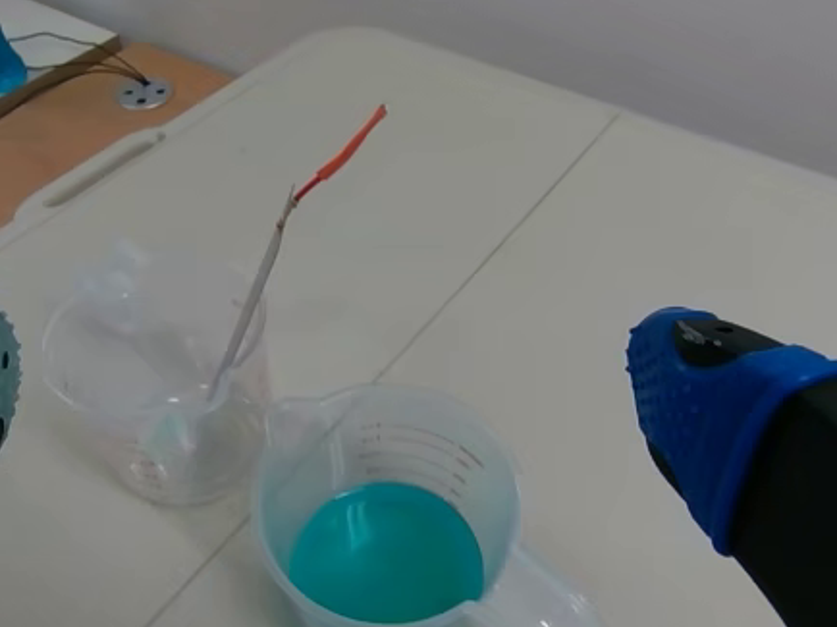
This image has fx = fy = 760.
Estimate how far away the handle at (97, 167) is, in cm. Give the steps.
True size: about 12.4 cm
Endpoints: (16, 219), (158, 129)
Size in pixels = sqrt((158 - 16)^2 + (219 - 129)^2) = 168 px
Distance from the camera = focal length * true size / size in pixels = 760 * 12.4 / 168 = 56.1 cm
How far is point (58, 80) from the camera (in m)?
1.01
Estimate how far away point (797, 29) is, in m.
0.59
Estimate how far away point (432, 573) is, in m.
0.31
